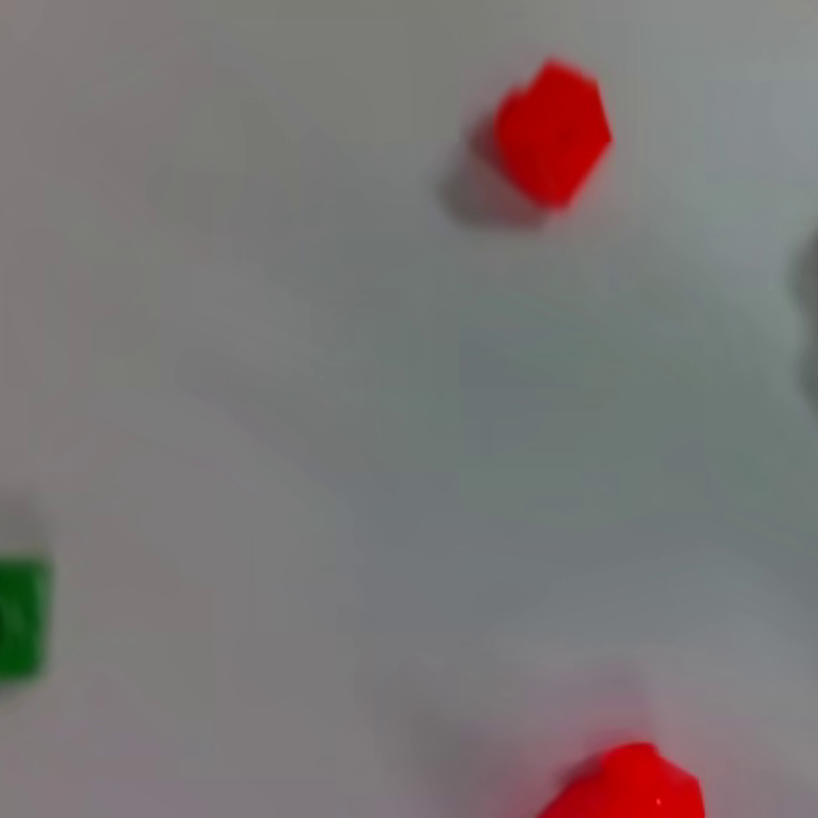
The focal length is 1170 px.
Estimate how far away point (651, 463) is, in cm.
19.2
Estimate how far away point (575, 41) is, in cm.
19.4
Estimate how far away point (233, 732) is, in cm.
17.0
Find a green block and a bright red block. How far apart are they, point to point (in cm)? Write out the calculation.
Green block: pixel (8, 588), depth ≈ 15.4 cm
Bright red block: pixel (634, 780), depth ≈ 17.8 cm
Gap across the image ≈ 9.0 cm
Depth gap = 17.8 − 15.4 = 2.4 cm
Distance = √(gap across the image² + depth gap²) = √(9.0² + 2.4²) = 9.3 cm
